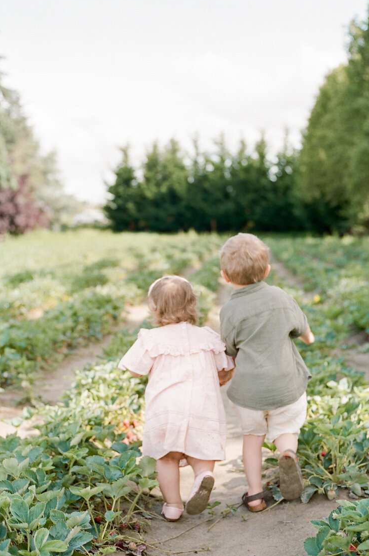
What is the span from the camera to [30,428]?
12.0ft

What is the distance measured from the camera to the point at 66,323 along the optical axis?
5979 mm

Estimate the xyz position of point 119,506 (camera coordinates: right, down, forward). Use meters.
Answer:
(-0.32, 1.14, 2.41)

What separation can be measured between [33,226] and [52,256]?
20104 mm

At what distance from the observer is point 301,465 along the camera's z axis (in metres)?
2.84

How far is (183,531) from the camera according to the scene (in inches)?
100

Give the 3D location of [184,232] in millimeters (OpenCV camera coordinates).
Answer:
(-20, -3590, 38797)

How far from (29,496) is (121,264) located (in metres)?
11.4

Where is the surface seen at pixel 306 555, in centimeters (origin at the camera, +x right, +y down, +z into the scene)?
(52, 119, 207)

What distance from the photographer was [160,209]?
134 feet

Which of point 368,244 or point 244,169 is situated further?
point 244,169

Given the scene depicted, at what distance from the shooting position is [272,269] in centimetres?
1453

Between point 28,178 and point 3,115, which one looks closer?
point 3,115

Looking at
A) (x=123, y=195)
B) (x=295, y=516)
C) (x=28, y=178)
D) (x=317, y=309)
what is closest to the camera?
(x=295, y=516)

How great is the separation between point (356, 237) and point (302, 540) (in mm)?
26082

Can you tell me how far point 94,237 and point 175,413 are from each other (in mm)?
31265

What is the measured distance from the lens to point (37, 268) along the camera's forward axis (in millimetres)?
12968

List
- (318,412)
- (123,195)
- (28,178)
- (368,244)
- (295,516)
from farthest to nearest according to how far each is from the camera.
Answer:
(123,195)
(28,178)
(368,244)
(318,412)
(295,516)

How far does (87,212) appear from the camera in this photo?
205 ft

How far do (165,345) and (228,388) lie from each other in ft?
1.48

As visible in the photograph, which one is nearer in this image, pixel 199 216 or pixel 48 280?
pixel 48 280

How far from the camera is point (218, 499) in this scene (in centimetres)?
293

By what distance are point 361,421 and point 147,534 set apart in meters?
1.40
